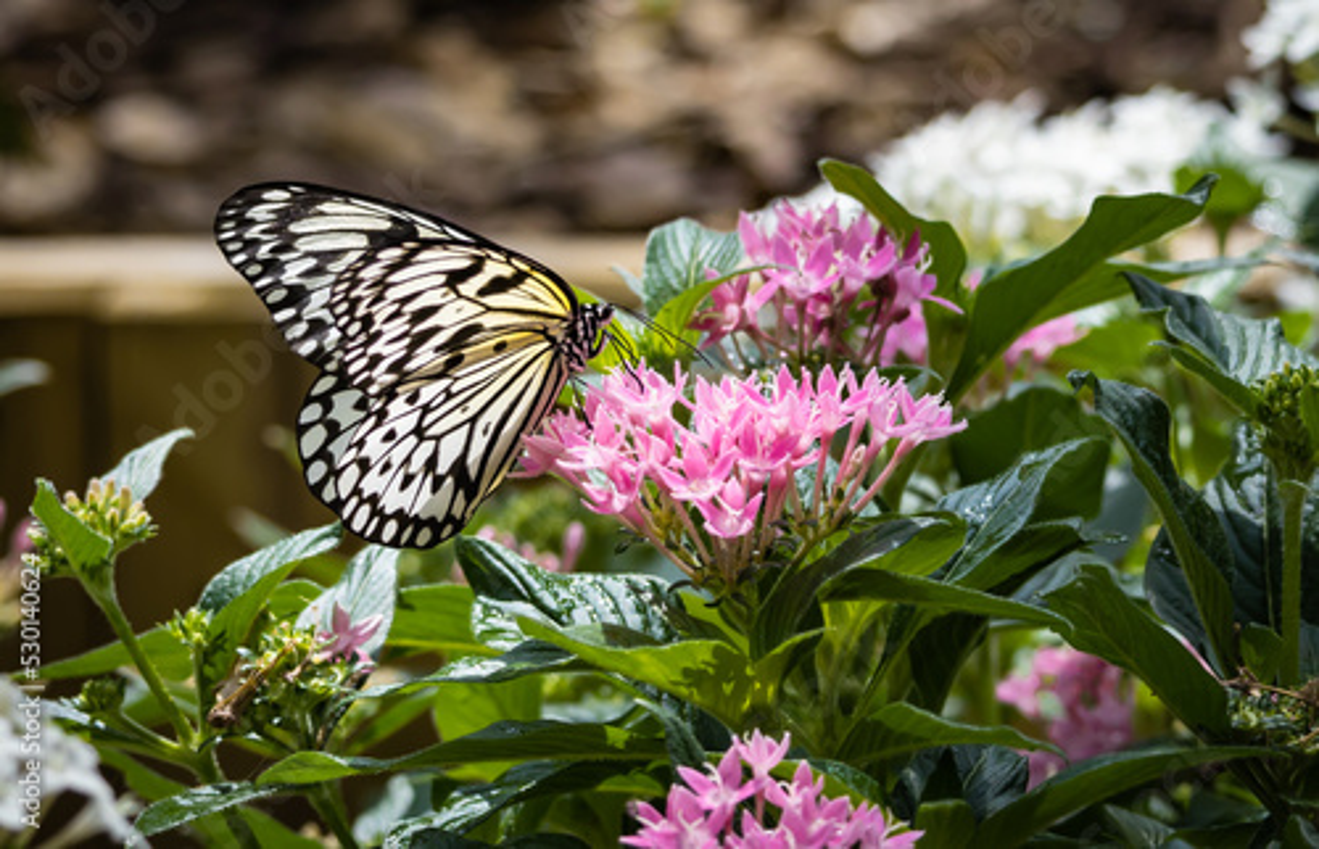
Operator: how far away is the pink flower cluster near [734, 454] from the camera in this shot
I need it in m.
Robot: That's 0.41 meters.
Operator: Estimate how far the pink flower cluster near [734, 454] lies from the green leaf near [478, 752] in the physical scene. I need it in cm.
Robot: I'd say 7 centimeters.
